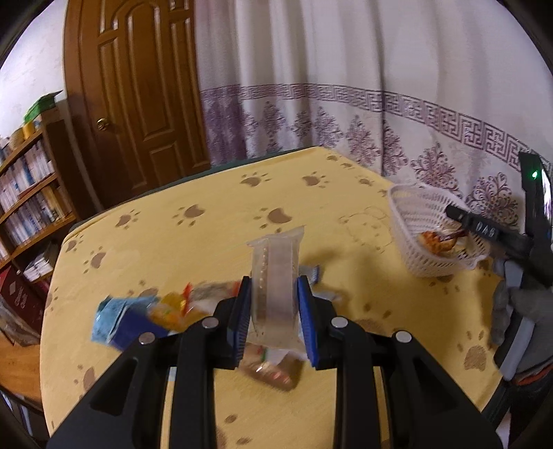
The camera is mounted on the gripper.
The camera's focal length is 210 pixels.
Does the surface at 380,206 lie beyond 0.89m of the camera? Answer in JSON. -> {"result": false}
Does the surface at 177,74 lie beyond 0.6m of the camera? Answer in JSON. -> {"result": true}
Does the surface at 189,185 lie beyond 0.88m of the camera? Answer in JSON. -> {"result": false}
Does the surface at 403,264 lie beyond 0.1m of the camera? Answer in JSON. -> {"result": true}
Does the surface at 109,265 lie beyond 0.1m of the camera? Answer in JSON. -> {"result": true}
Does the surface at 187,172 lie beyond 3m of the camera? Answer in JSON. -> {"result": false}
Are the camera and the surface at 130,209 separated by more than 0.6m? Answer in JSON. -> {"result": false}
